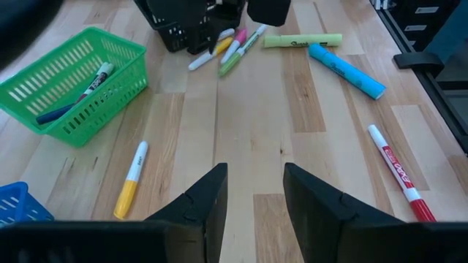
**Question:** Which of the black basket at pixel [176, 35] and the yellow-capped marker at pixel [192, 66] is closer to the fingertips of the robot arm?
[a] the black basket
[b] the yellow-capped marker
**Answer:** [b]

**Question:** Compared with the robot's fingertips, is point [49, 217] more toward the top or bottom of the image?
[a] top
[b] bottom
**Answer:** [b]

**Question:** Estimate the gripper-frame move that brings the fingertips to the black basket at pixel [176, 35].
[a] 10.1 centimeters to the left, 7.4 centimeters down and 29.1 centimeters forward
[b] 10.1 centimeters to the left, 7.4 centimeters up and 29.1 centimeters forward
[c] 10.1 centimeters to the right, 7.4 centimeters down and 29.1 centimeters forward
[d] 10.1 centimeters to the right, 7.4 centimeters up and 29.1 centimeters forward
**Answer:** [b]

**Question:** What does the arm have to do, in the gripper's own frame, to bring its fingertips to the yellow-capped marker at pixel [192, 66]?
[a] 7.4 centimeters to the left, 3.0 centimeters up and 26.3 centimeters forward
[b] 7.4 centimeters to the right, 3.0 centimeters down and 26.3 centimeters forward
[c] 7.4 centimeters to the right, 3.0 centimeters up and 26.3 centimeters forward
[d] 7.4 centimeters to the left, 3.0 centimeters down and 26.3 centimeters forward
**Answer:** [a]

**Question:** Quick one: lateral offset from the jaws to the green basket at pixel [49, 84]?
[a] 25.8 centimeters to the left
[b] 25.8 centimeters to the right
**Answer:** [a]

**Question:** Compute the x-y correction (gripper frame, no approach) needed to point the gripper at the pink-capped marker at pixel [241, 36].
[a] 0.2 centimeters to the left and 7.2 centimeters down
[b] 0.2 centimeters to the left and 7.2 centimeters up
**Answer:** [b]

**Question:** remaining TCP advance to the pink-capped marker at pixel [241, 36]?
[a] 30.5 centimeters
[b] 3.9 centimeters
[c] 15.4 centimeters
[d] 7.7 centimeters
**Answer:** [a]

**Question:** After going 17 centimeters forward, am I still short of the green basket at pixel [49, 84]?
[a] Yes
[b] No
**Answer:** [a]

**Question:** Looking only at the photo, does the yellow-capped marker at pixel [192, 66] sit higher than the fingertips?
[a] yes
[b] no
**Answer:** [a]

